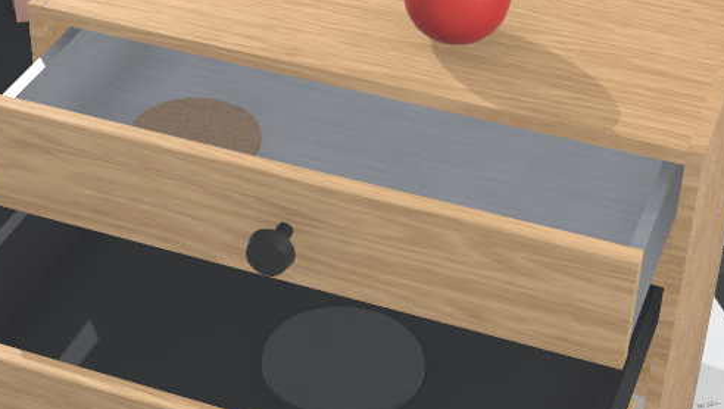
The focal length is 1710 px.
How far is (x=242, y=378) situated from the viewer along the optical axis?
1.037m

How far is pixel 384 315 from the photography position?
1.082 metres

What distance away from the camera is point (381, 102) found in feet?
3.691

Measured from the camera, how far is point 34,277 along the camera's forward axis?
1.095 m

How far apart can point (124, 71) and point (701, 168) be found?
0.407m

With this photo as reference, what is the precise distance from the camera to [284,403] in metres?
1.021

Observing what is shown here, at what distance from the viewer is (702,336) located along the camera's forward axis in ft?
4.288

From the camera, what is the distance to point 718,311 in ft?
5.012

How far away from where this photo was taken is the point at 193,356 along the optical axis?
1.052m

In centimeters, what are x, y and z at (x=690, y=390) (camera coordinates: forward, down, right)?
(132.3, 14.3, 25.2)

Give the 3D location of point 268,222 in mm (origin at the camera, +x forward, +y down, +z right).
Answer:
(956, 10, -52)

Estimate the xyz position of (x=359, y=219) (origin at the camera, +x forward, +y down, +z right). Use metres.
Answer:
(0.932, 0.008, -0.001)

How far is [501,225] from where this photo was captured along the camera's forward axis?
0.903 metres
